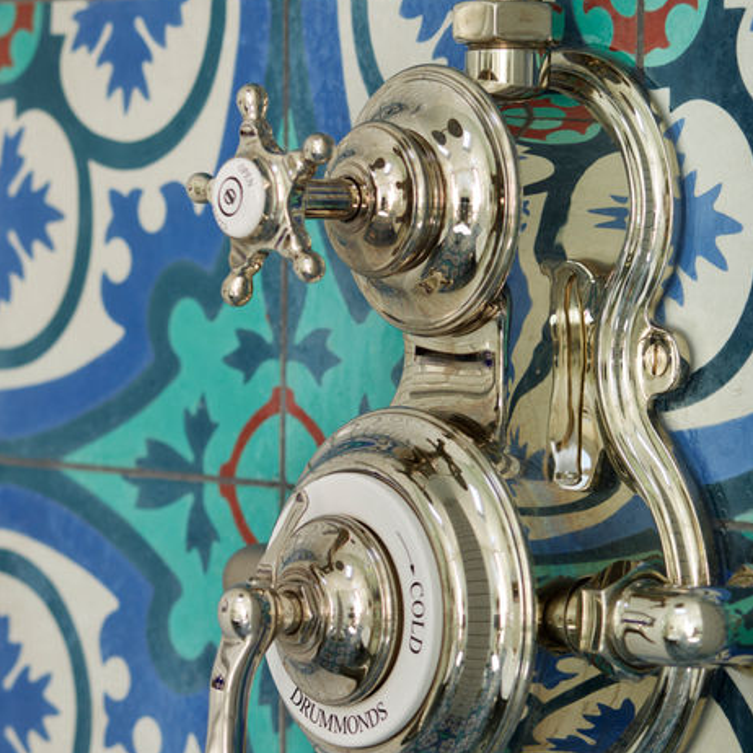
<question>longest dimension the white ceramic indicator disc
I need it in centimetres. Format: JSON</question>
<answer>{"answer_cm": 10}</answer>
